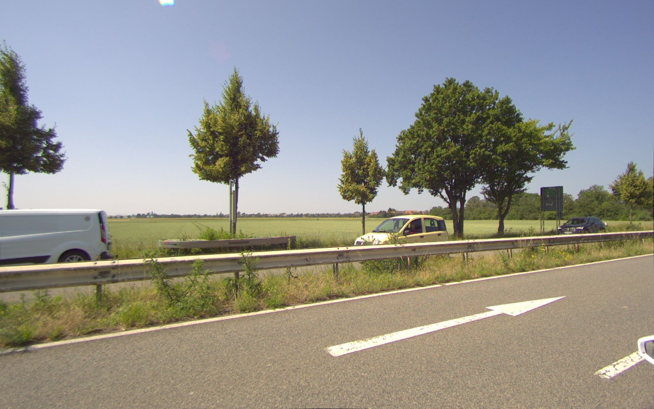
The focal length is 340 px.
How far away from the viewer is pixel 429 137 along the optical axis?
94.8 ft

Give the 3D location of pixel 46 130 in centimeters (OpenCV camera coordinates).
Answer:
(-1366, -354, 1620)

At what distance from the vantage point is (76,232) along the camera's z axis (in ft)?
30.6

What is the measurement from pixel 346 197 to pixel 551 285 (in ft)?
67.1

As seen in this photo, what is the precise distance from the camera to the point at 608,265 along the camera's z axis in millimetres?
9058

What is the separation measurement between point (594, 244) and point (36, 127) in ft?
80.7

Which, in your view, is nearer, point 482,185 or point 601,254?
point 601,254

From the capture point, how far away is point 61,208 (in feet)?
30.8

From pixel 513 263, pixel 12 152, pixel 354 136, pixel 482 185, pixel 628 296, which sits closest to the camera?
pixel 628 296

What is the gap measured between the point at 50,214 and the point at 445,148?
24.2 m

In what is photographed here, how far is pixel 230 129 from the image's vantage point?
1900cm

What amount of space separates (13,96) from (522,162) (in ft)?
115

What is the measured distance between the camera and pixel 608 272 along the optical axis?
797 centimetres

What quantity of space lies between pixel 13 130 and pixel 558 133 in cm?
3688

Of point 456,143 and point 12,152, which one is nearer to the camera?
point 12,152

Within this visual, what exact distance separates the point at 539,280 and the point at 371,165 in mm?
17920

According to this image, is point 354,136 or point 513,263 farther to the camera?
point 354,136

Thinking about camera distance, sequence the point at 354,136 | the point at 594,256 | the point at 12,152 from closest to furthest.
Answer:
the point at 594,256
the point at 12,152
the point at 354,136

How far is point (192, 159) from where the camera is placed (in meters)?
19.3

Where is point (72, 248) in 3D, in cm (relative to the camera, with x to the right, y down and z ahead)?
(-707, 110, 923)

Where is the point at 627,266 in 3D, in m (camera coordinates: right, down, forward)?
(8.00, 1.52, 9.00)

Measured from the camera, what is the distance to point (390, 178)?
3280cm

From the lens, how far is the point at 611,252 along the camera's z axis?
1147cm
